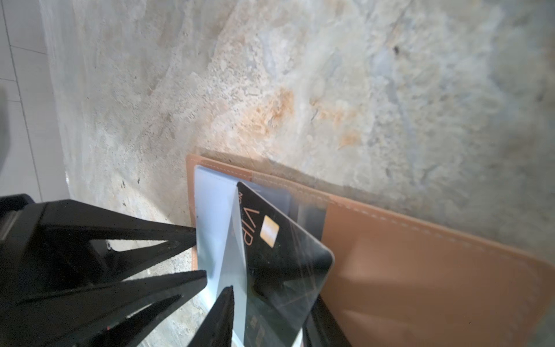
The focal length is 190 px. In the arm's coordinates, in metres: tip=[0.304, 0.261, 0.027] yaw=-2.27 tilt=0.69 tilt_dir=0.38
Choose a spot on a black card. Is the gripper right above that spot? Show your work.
Black card: at (285, 263)
Going straight down, the gripper lands at: (270, 295)
Gap right in the image: about 0.011 m
Gap up in the image: about 0.021 m
Image right, in the arm's axes = (cos(yaw), sin(yaw)) = (cos(-2.27), sin(-2.27)) = (-0.644, -0.765)
Image up, in the arm's axes = (-sin(yaw), cos(yaw)) = (0.765, -0.644)
Move = gap right * image right + gap up * image up = 0.011 * (-0.644, -0.765) + 0.021 * (0.765, -0.644) = (0.009, -0.022) m
Goal = tip + move = (0.304, 0.261) + (0.009, -0.022) = (0.313, 0.239) m
Distance to move = sqrt(0.009^2 + (-0.022)^2) = 0.024 m
Lined up (within 0.02 m)? 0.024 >= 0.02, so no
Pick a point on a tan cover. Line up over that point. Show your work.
Tan cover: at (421, 271)
Going straight down, the gripper lands at: (270, 295)
Gap right in the image: about 0.057 m
Gap up in the image: about 0.026 m
Image right, in the arm's axes = (cos(yaw), sin(yaw)) = (cos(-2.27), sin(-2.27)) = (-0.644, -0.765)
Image up, in the arm's axes = (-sin(yaw), cos(yaw)) = (0.765, -0.644)
Move = gap right * image right + gap up * image up = 0.057 * (-0.644, -0.765) + 0.026 * (0.765, -0.644) = (-0.017, -0.060) m
Goal = tip + move = (0.304, 0.261) + (-0.017, -0.060) = (0.287, 0.201) m
Distance to move = sqrt((-0.017)^2 + (-0.060)^2) = 0.062 m
Lined up before the move (within 0.02 m)? 0.062 >= 0.02, so no
